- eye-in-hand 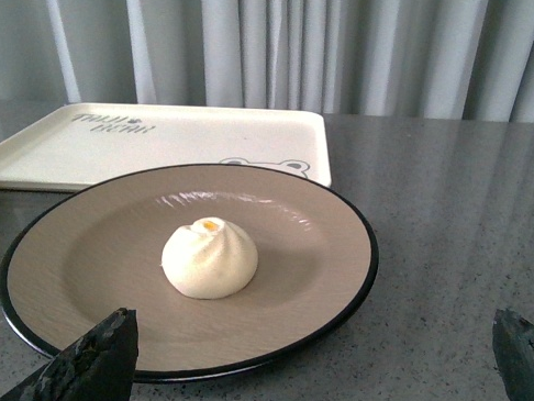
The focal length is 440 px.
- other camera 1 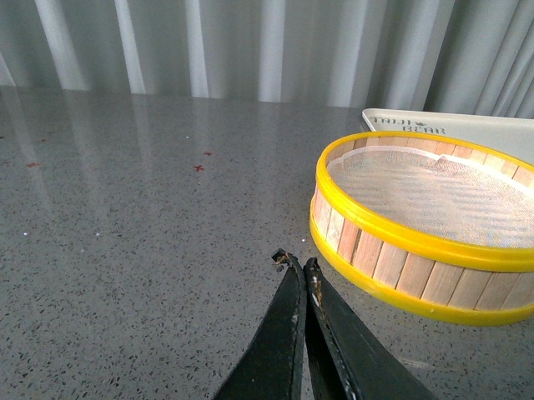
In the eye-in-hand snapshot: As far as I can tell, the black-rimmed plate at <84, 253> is 28.7 centimetres from the camera.
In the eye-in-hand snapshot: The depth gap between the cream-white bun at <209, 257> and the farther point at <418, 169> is 25.6 centimetres.
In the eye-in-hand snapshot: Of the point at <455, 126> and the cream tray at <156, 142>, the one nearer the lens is the cream tray at <156, 142>.
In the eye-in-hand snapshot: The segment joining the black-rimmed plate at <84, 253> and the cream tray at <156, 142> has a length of 29.9 centimetres.
